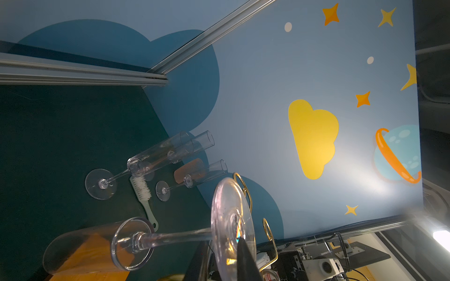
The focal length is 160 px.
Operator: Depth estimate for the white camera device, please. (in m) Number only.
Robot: 0.384
